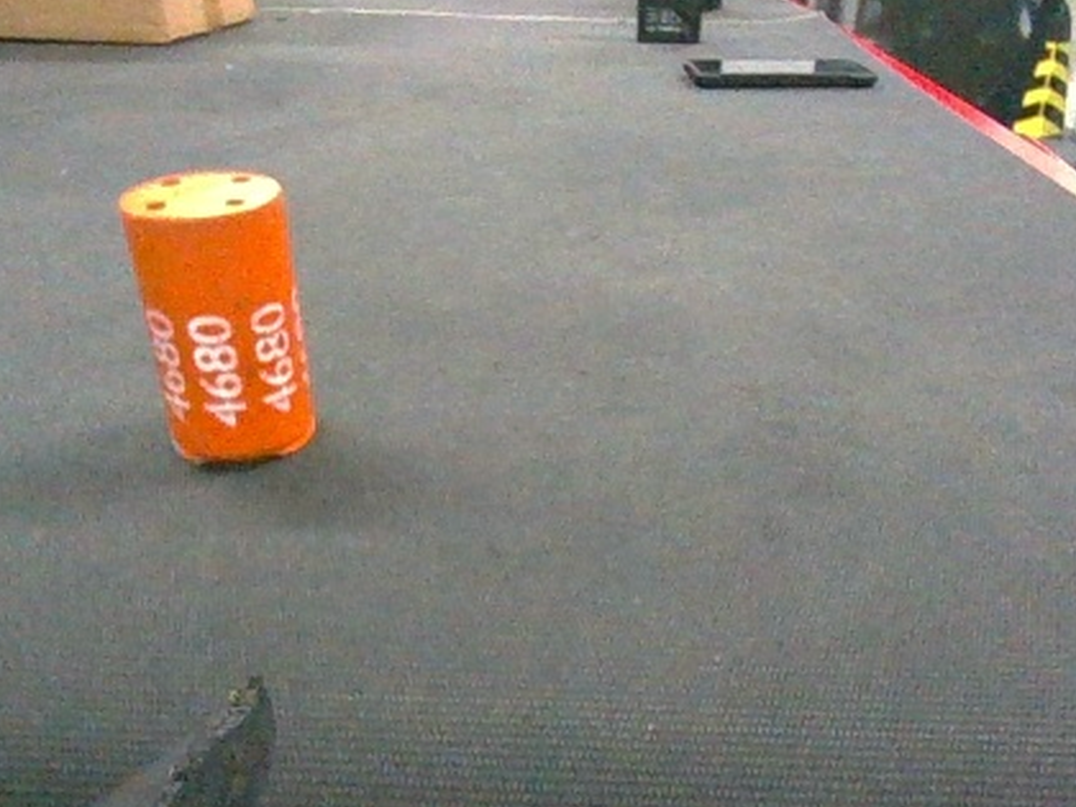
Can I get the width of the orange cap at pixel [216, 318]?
Approx. 0.043 metres.

